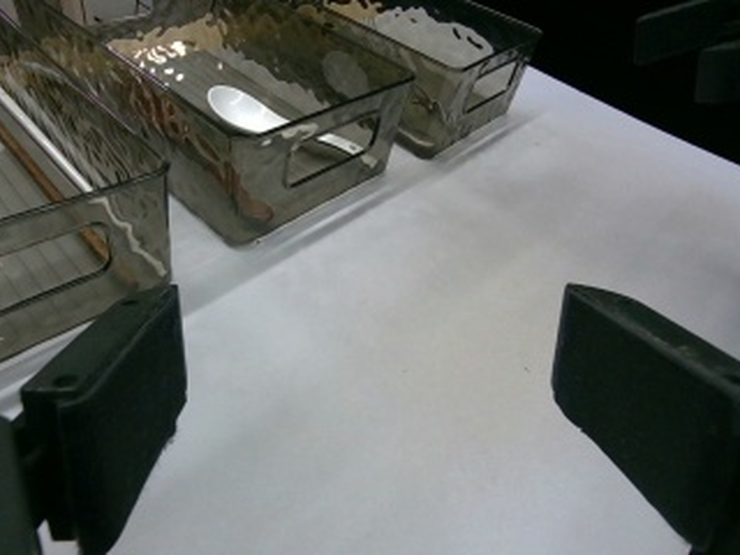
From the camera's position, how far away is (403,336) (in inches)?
11.04

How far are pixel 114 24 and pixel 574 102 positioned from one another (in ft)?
1.519

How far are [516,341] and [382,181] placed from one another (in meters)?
0.155

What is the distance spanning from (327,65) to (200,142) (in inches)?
6.19

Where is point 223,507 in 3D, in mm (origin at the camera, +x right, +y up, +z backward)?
(-59, -93, -198)

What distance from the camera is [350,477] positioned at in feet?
0.719

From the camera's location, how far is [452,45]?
0.507 metres

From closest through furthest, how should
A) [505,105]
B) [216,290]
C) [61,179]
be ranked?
1. [216,290]
2. [61,179]
3. [505,105]

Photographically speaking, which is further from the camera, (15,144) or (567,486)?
(15,144)

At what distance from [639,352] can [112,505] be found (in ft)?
0.258

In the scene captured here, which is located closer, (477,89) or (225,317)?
(225,317)

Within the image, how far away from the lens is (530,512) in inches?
8.98

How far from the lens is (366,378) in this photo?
25.7cm

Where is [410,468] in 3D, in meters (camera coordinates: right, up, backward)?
(0.018, -0.086, -0.229)

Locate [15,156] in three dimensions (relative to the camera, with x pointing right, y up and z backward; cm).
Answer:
(-23.1, 7.9, -30.8)

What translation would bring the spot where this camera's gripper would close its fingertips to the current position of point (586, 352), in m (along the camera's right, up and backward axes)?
(0.036, -0.005, 0.025)

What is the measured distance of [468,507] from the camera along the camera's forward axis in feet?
0.729

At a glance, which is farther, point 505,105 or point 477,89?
point 505,105

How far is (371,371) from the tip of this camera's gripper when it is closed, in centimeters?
15.2

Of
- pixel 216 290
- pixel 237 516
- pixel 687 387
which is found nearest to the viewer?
pixel 687 387

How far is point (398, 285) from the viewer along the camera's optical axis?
30.7cm

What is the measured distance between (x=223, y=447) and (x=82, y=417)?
168mm

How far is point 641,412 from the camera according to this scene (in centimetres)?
7.8

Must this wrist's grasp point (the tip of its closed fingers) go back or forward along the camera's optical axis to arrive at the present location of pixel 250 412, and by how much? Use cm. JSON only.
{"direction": "forward", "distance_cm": 11.5}

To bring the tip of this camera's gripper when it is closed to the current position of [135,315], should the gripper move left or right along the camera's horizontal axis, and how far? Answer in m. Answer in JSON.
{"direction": "left", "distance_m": 0.039}

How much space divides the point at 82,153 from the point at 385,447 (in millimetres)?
242

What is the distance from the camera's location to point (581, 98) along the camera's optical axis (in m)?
0.570
